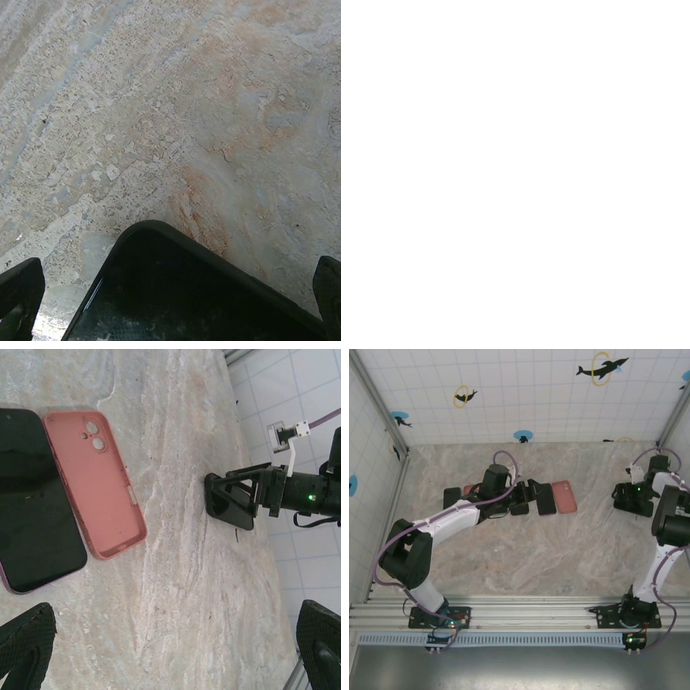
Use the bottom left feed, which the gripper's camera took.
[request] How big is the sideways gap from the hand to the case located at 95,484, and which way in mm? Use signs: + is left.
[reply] 82
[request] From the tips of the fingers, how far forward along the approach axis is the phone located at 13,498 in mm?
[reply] 131
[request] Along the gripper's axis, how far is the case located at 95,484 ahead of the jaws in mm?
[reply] 203
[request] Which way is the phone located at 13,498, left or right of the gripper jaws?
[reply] left
